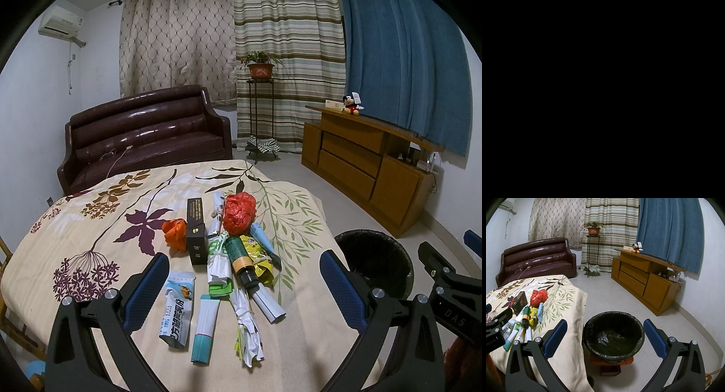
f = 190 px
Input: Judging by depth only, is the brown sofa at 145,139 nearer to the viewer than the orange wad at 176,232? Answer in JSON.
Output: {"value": false}
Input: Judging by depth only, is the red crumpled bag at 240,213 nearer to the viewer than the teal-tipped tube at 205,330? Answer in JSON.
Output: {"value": false}
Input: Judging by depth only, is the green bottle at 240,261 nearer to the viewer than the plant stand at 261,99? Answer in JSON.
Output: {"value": true}
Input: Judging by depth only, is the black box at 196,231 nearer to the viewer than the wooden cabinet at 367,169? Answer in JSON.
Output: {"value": true}
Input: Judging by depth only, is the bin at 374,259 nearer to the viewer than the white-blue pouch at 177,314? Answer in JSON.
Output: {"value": false}
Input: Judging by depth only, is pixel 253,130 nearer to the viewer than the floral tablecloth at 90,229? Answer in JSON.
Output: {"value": false}
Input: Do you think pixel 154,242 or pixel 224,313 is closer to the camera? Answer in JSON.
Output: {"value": "pixel 224,313"}
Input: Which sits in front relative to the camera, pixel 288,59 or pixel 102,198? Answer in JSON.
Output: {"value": "pixel 102,198"}
